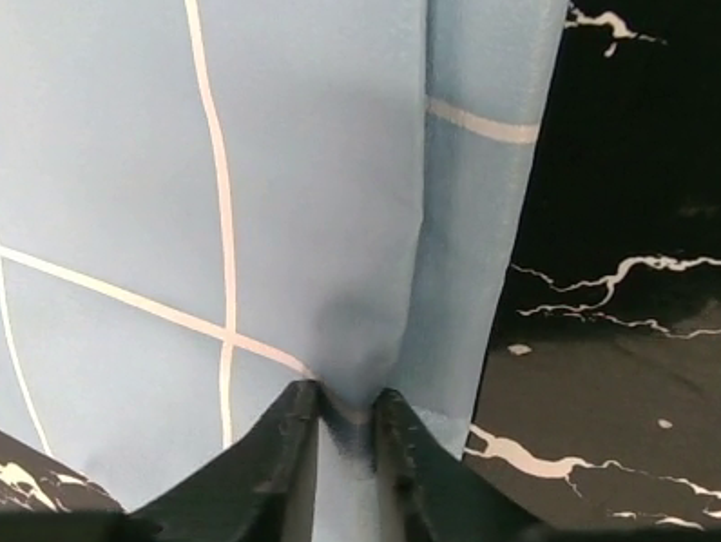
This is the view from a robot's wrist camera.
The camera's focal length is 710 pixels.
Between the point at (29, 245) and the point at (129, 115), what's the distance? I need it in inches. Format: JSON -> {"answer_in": 2.5}
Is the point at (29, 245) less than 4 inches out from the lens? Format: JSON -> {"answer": false}
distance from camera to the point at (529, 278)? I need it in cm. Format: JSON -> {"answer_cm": 12.8}
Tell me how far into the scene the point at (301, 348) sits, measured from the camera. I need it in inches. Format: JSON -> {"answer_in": 6.1}
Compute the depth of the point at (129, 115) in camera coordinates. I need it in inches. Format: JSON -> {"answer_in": 5.8}
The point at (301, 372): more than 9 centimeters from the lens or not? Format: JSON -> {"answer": true}
